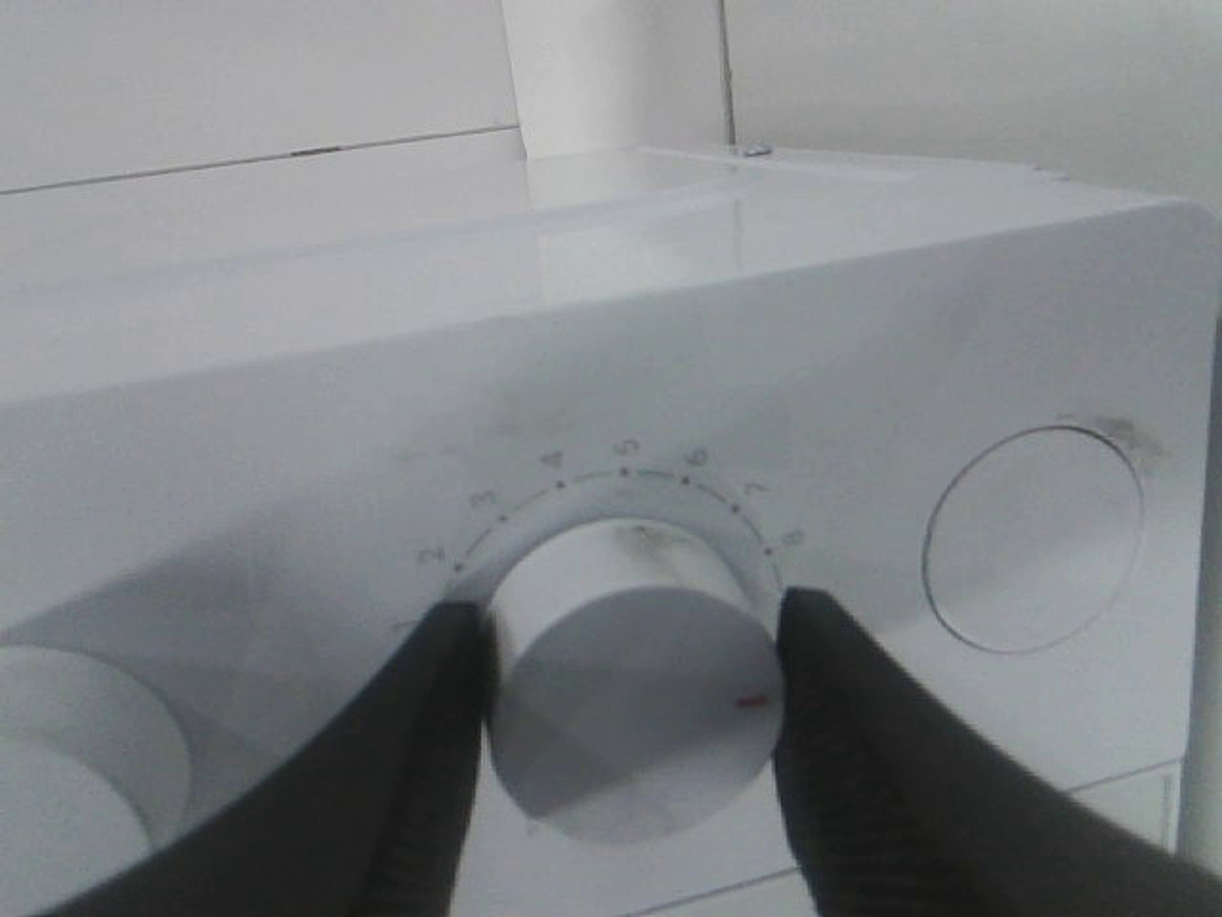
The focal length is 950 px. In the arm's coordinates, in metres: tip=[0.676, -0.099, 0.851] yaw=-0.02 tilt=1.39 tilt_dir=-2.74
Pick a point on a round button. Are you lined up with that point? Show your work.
Round button: at (1033, 535)
Going straight down, the gripper lands at: (613, 671)
Offset right in the picture ≈ -0.009 m, ignoring height (the point only appears right of the landing spot because of the viewpoint)
Offset up in the picture ≈ 0.001 m
Picture right, in the arm's axes = (cos(yaw), sin(yaw)) = (cos(-0.02), sin(-0.02)) = (1.000, -0.020)
Picture up, in the arm's axes = (-sin(yaw), cos(yaw)) = (0.020, 1.000)
Move = offset right * picture right + offset up * picture up = -0.009 * (1.000, -0.020) + 0.001 * (0.020, 1.000) = (-0.009, 0.001) m
New position = tip + move = (0.676, -0.099) + (-0.009, 0.001) = (0.667, -0.098) m
Length of the move = sqrt((-0.009)^2 + 0.001^2) = 0.009 m
Lined up (within 0.02 m)? 0.009 < 0.02, so yes
